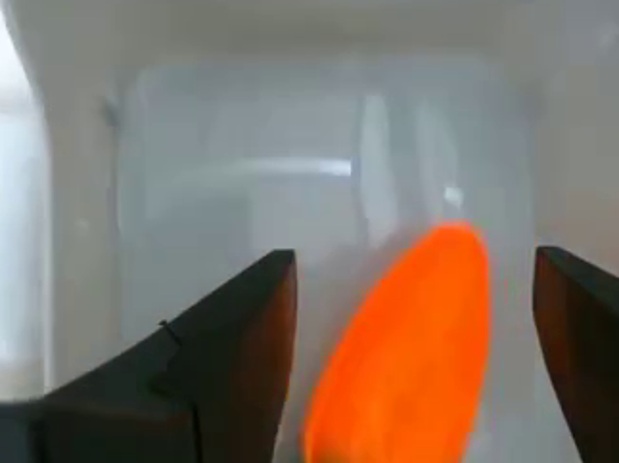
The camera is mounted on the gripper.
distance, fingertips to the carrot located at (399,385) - 55 mm
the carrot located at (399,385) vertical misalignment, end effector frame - down: 48 mm
